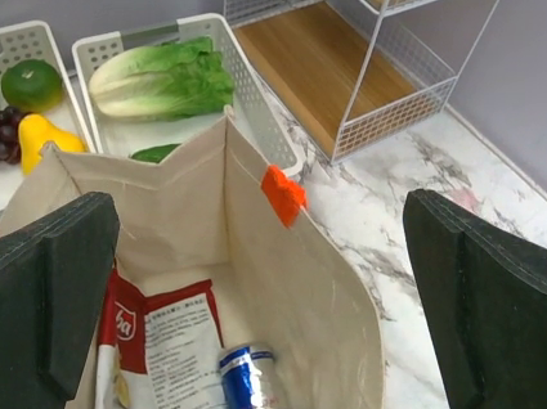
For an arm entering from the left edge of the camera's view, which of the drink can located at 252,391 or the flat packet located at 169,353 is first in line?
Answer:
the flat packet
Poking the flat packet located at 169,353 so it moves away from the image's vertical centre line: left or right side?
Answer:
right
